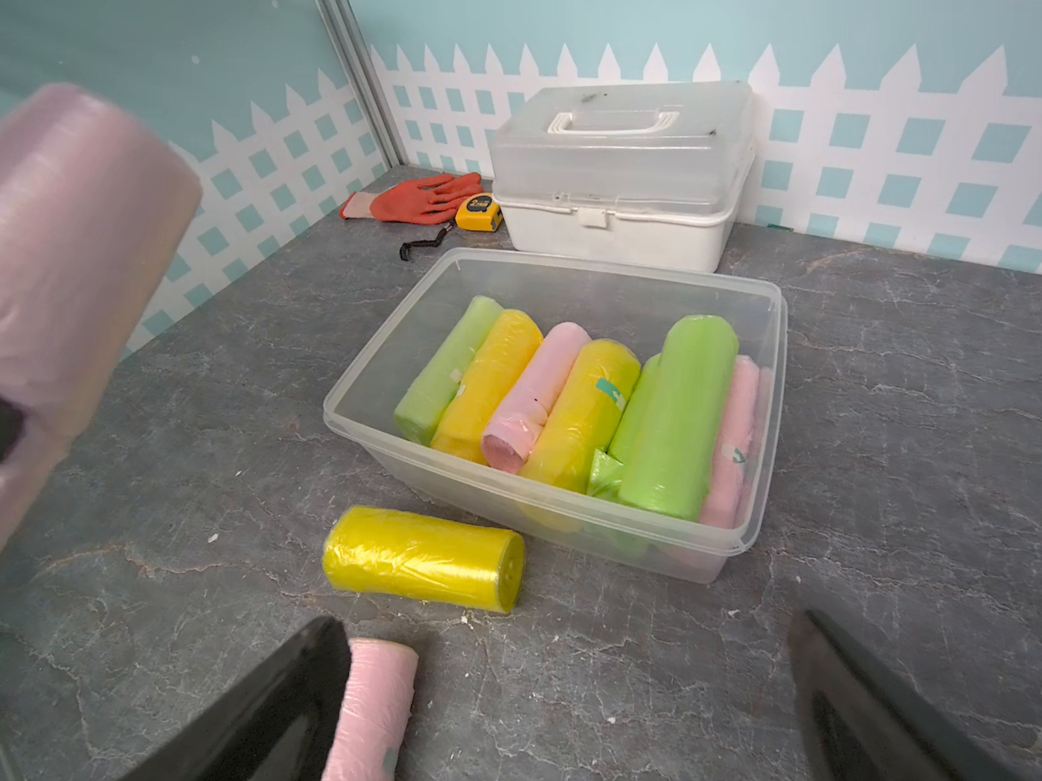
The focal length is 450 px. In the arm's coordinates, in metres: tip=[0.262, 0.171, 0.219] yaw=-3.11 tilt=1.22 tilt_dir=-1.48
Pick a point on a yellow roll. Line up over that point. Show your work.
Yellow roll: at (413, 556)
Going straight down, the gripper lands at: (621, 776)
Offset right in the picture ≈ -0.124 m
Offset up in the picture ≈ 0.101 m
Picture right, in the arm's axes = (cos(yaw), sin(yaw)) = (cos(-3.11), sin(-3.11)) = (-1.000, -0.032)
Picture up, in the arm's axes = (-sin(yaw), cos(yaw)) = (0.032, -1.000)
Move = offset right × picture right + offset up × picture up = -0.124 × (-1.000, -0.032) + 0.101 × (0.032, -1.000) = (0.127, -0.097) m
Target = tip + move = (0.262, 0.171) + (0.127, -0.097) = (0.389, 0.074) m
Distance to move = √(0.127² + (-0.097)²) = 0.160 m
Lined up already (within 0.02 m)? 0.160 ≥ 0.02, so no
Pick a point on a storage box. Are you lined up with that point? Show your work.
Storage box: at (621, 299)
Going straight down, the gripper lands at: (621, 776)
Offset right in the picture ≈ 0.026 m
Offset up in the picture ≈ 0.300 m
Picture right, in the arm's axes = (cos(yaw), sin(yaw)) = (cos(-3.11), sin(-3.11)) = (-1.000, -0.032)
Picture up, in the arm's axes = (-sin(yaw), cos(yaw)) = (0.032, -1.000)
Move = offset right × picture right + offset up × picture up = 0.026 × (-1.000, -0.032) + 0.300 × (0.032, -1.000) = (-0.016, -0.301) m
Target = tip + move = (0.262, 0.171) + (-0.016, -0.301) = (0.246, -0.130) m
Distance to move = √((-0.016)² + (-0.301)²) = 0.301 m
Lined up (within 0.02 m)? 0.301 ≥ 0.02, so no
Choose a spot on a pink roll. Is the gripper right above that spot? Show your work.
Pink roll: at (521, 415)
Going straight down, the gripper lands at: (621, 776)
Offset right in the picture ≈ -0.056 m
Offset up in the picture ≈ 0.192 m
Picture right, in the arm's axes = (cos(yaw), sin(yaw)) = (cos(-3.11), sin(-3.11)) = (-1.000, -0.032)
Picture up, in the arm's axes = (-sin(yaw), cos(yaw)) = (0.032, -1.000)
Move = offset right × picture right + offset up × picture up = -0.056 × (-1.000, -0.032) + 0.192 × (0.032, -1.000) = (0.062, -0.190) m
Target = tip + move = (0.262, 0.171) + (0.062, -0.190) = (0.324, -0.019) m
Distance to move = √(0.062² + (-0.190)²) = 0.200 m
Lined up (within 0.02 m)? 0.200 ≥ 0.02, so no
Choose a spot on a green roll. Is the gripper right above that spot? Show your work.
Green roll: at (422, 407)
Going straight down, the gripper lands at: (621, 776)
Offset right in the picture ≈ -0.143 m
Offset up in the picture ≈ 0.218 m
Picture right, in the arm's axes = (cos(yaw), sin(yaw)) = (cos(-3.11), sin(-3.11)) = (-1.000, -0.032)
Picture up, in the arm's axes = (-sin(yaw), cos(yaw)) = (0.032, -1.000)
Move = offset right × picture right + offset up × picture up = -0.143 × (-1.000, -0.032) + 0.218 × (0.032, -1.000) = (0.150, -0.213) m
Target = tip + move = (0.262, 0.171) + (0.150, -0.213) = (0.412, -0.042) m
Distance to move = √(0.150² + (-0.213)²) = 0.261 m
Lined up (within 0.02 m)? 0.261 ≥ 0.02, so no
